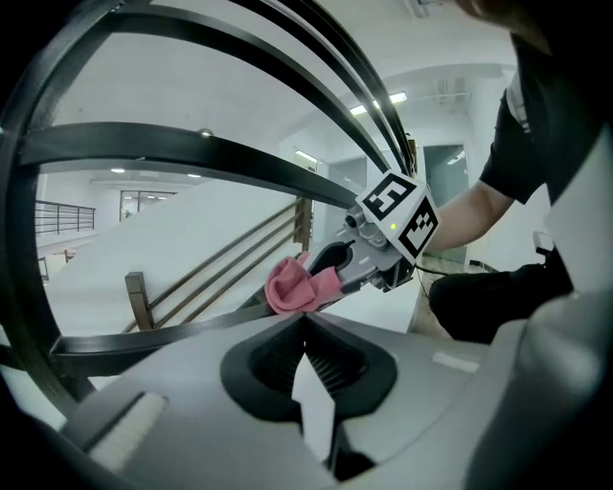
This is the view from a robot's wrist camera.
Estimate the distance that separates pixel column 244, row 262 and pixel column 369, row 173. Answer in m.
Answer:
3.14
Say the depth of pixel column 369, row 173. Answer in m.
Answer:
2.92
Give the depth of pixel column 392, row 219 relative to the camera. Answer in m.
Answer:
0.12
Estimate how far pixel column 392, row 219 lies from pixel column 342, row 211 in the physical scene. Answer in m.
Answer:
3.52
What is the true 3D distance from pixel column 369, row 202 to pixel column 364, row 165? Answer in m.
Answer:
3.61
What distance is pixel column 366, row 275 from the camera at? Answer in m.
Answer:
0.15
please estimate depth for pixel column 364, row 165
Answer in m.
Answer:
2.97
